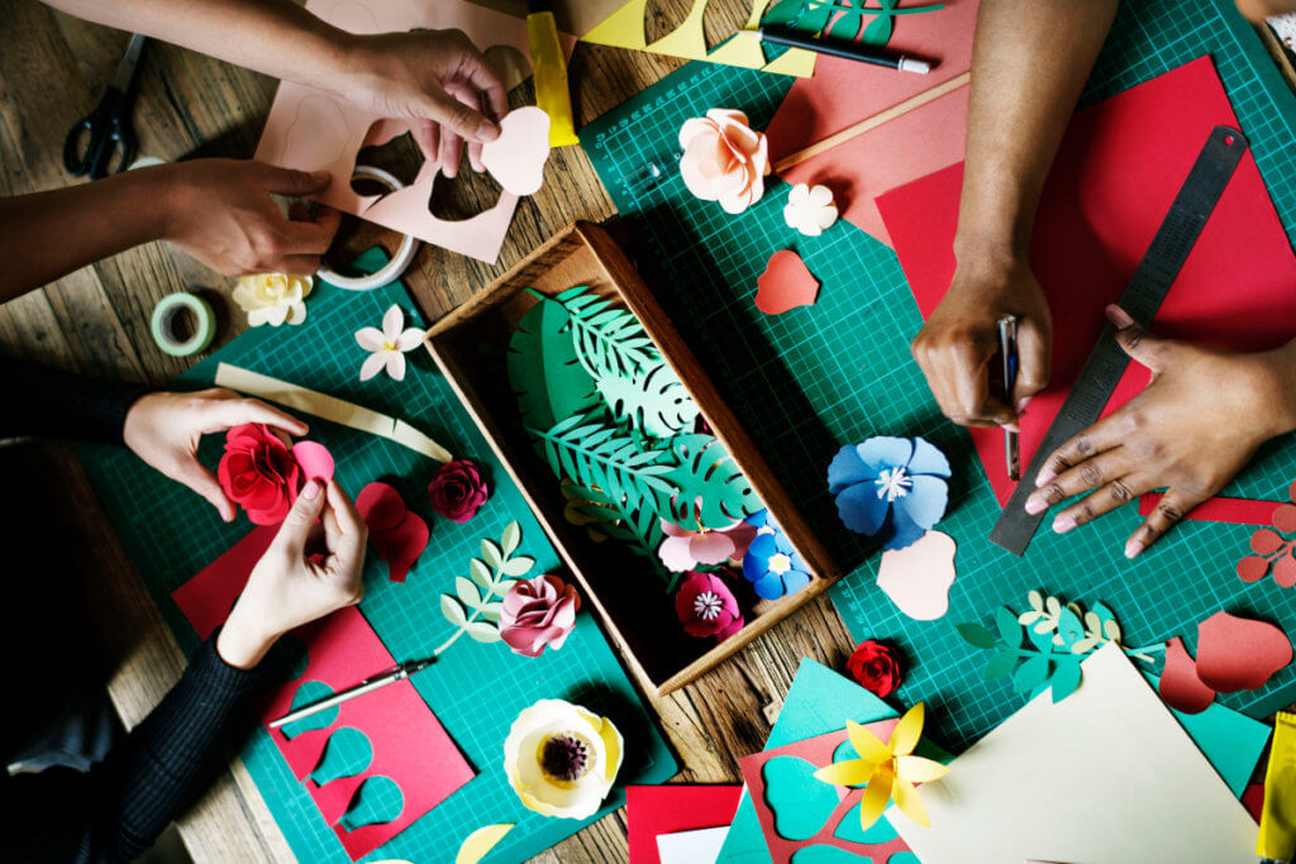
the metal ruler major axis length ... 0.295 m
the pile of paper leaves length ... 0.188 m
object width the wooden tray ... 0.140 m
the wooden tray measured length ... 0.287 m
